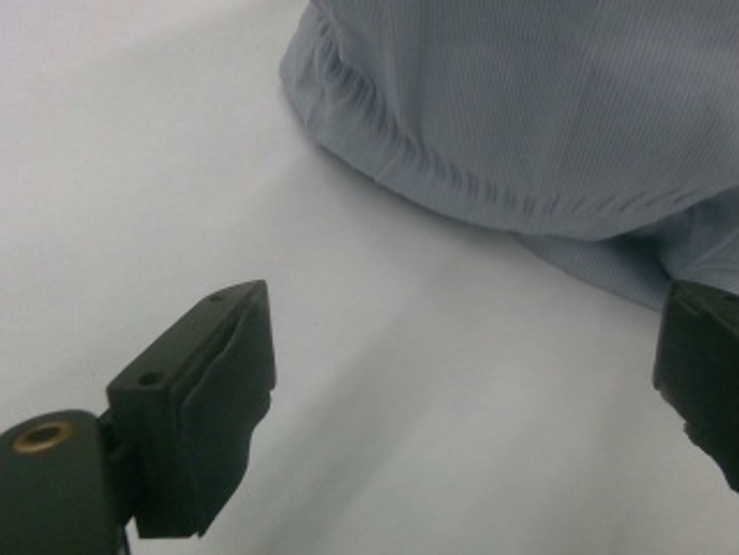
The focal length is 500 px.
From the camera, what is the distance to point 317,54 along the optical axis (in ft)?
0.584

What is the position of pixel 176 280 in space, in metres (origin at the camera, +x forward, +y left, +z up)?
(0.166, 0.061, -0.001)

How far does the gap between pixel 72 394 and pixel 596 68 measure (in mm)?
163

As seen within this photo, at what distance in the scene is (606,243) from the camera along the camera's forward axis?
17.8 cm

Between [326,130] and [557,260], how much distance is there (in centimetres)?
9.7

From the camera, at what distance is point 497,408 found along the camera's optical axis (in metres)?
0.153

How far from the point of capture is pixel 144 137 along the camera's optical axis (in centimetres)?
19.3

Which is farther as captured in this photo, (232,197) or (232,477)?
(232,197)

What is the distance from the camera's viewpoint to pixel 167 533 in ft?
0.231

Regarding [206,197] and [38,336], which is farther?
[206,197]

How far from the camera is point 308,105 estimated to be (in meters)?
0.194

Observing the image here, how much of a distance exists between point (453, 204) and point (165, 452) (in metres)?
0.125

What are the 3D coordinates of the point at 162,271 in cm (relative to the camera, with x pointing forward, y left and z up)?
(16.7, 6.6, 0.2)

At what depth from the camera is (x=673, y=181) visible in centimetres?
12.7

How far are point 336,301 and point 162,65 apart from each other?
128 millimetres

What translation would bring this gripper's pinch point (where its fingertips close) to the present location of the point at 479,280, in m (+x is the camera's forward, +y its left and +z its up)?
(0.063, -0.019, 0.006)

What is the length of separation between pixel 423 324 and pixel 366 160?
6.2 centimetres

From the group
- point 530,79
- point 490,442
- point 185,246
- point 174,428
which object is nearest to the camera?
point 174,428

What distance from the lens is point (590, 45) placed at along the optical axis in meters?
0.114

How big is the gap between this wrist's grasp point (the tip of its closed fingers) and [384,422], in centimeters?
5.3

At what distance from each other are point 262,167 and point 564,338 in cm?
12.6

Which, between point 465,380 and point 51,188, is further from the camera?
point 51,188

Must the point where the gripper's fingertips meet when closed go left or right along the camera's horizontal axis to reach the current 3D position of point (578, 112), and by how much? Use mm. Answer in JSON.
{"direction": "right", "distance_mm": 34}

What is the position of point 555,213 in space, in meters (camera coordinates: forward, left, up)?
(0.152, -0.058, 0.020)

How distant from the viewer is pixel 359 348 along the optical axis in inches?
6.27

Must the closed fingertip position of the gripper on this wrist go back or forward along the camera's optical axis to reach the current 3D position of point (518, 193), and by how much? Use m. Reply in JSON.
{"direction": "forward", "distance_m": 0.039}

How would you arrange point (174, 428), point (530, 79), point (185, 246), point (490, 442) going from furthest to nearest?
point (185, 246) > point (490, 442) > point (530, 79) > point (174, 428)
